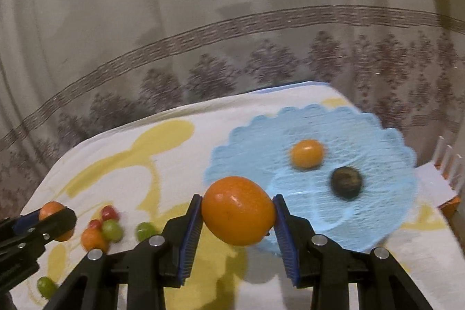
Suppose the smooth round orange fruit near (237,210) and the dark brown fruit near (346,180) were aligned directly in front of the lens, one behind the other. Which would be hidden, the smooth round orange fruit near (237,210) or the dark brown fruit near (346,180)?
The dark brown fruit

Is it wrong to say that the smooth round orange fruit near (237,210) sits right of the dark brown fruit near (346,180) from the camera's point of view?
Yes

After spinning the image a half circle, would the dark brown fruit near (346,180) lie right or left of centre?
Left

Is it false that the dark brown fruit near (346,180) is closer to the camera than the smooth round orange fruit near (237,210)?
Yes

